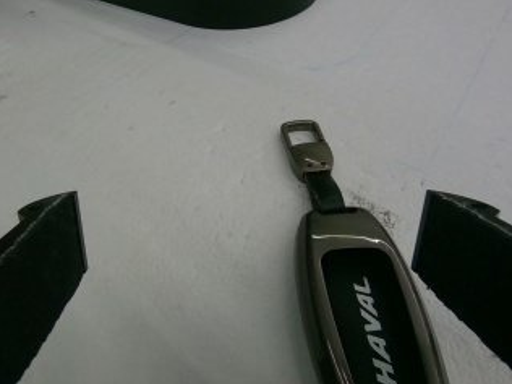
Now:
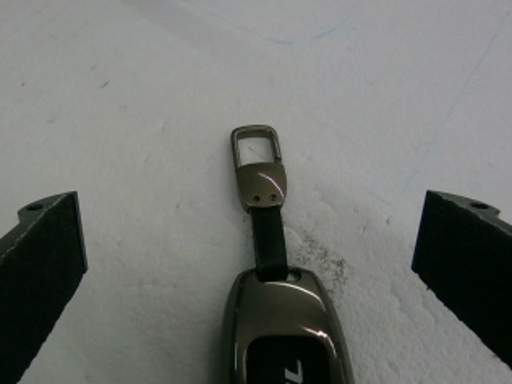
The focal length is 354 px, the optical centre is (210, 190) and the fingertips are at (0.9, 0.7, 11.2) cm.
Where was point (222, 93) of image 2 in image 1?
[269, 103]
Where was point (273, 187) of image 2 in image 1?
[321, 157]
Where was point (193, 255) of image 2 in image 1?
[260, 213]
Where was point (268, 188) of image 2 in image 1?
[318, 158]
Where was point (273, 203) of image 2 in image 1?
[323, 168]
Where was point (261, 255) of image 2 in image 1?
[321, 199]
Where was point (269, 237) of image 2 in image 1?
[325, 188]
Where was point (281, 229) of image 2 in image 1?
[334, 183]
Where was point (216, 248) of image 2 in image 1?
[278, 208]
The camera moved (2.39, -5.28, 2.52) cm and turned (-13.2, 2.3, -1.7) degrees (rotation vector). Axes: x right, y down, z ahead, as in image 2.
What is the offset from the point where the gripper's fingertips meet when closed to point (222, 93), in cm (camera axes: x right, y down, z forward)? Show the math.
Match in image 1: (269, 103)
Lens distortion: small
Without the rotation = (269, 103) rotated by (13.2, -2.3, 1.7) degrees = (263, 12)
Shift in y = 12 - 93 = -81 px
Pixels from centre = 12 - 190 = -178 px
Depth = (focal length · move down - pixels from centre · move ahead) / shift = (354 · (-5.28) - (-178) · 2.52) / (-81) = (-1869.12 - (-448.56)) / (-81) = -1420.56 / (-81) = 17.5 cm
Right of the camera = (x - centre x) · depth / focal length = (222 - 210) · 17.5 / 354 = 0.6 cm
Down from the camera = (y - centre y) · depth / focal length = (93 - 190) · 17.5 / 354 = -4.8 cm
Offset = (right, down, depth) - fingertips = (0.6, -4.8, 17.5) - (0.9, 0.7, 11.2) = (-0.3, -5.5, 6.3) cm
If I closed now, would that point be between the fingertips? no
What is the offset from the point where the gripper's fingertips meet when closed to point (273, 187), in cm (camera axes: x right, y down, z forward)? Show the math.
Match in image 1: (321, 157)
Lens distortion: small
Without the rotation = (321, 157) rotated by (13.2, -2.3, 1.7) degrees = (313, 76)
Shift in y = 76 - 187 = -111 px
Pixels from centre = 76 - 190 = -114 px
Depth = (focal length · move down - pixels from centre · move ahead) / shift = (354 · (-5.28) - (-114) · 2.52) / (-111) = (-1869.12 - (-287.28)) / (-111) = -1581.84 / (-111) = 14.3 cm
Right of the camera = (x - centre x) · depth / focal length = (273 - 210) · 14.3 / 354 = 2.5 cm
Down from the camera = (y - centre y) · depth / focal length = (187 - 190) · 14.3 / 354 = -0.1 cm
Offset = (right, down, depth) - fingertips = (2.5, -0.1, 14.3) - (0.9, 0.7, 11.2) = (1.6, -0.8, 3.1) cm
If I closed now, would that point be between the fingertips? no
